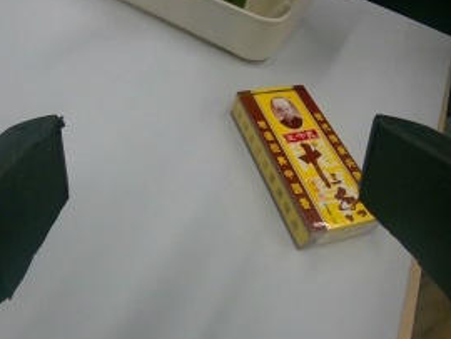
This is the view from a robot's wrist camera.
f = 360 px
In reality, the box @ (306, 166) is 63mm wide.
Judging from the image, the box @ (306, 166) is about 120mm long.
